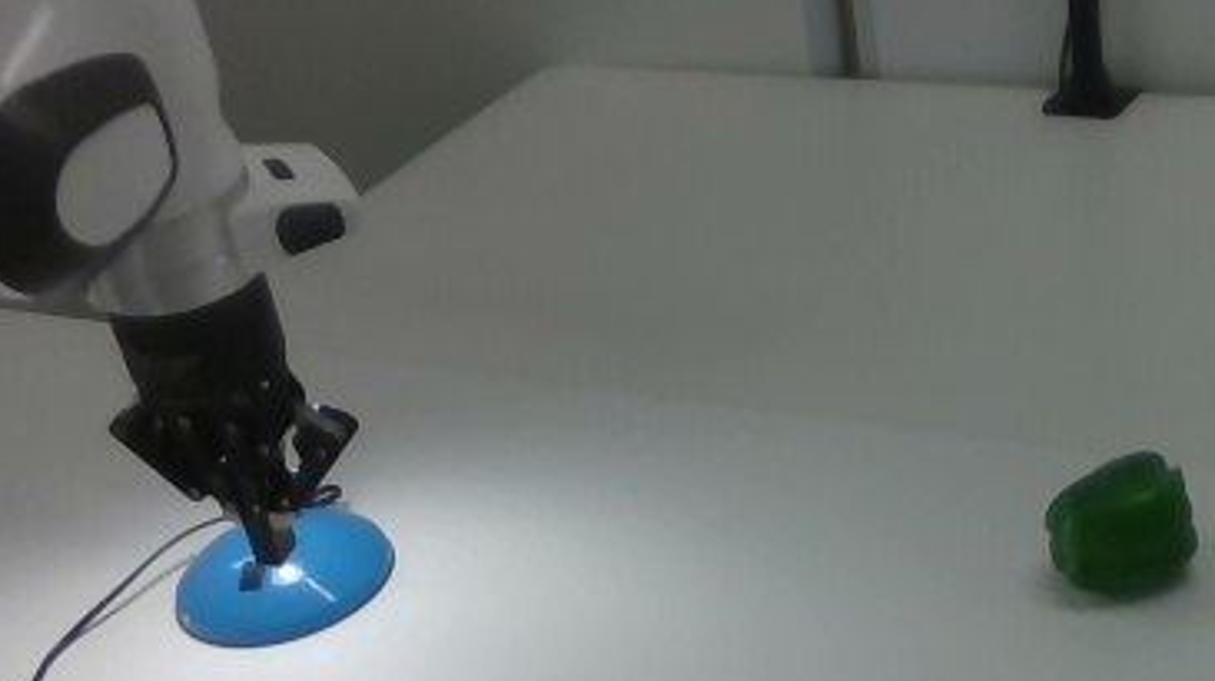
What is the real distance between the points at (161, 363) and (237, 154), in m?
0.106
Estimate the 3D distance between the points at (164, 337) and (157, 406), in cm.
7.9
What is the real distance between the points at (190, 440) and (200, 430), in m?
0.008
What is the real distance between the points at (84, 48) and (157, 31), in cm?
4.1
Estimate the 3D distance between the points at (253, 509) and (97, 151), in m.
0.267
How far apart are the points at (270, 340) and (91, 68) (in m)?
0.184
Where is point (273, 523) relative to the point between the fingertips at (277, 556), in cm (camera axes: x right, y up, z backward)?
0.6, 1.8, 2.6
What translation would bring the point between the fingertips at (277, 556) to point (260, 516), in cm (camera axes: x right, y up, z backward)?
0.1, 2.1, 3.4
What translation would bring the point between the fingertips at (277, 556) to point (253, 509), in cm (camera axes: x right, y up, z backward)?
-0.1, 2.5, 3.7
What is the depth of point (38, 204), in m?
0.791
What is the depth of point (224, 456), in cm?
101.9
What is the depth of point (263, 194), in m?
0.926
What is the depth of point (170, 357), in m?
0.945
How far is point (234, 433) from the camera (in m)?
0.991
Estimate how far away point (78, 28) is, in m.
0.818
